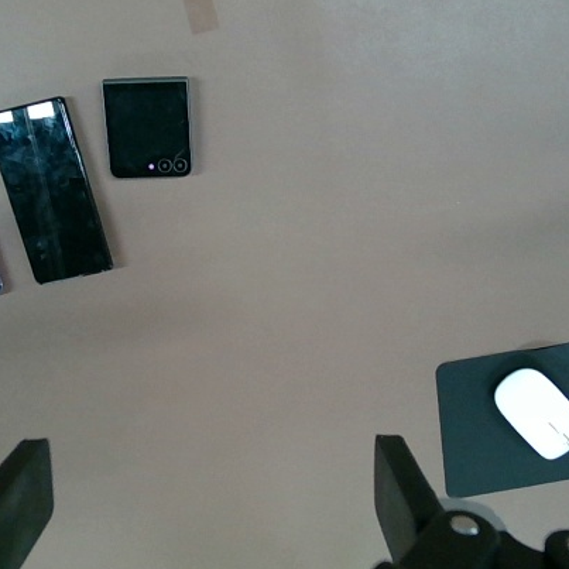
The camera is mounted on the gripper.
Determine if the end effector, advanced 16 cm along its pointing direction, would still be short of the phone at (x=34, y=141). yep
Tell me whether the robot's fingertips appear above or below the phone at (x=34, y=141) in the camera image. below
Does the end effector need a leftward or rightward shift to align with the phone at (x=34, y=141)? left
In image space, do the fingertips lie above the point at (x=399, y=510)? yep
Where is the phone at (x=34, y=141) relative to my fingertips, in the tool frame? left 17.6 cm, up 12.0 cm and forward 31.6 cm
